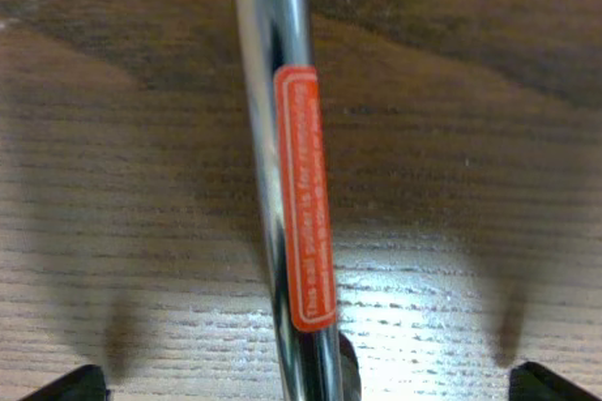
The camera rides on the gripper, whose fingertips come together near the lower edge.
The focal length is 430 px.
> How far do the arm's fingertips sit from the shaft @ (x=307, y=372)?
Distance is 3.6 cm.
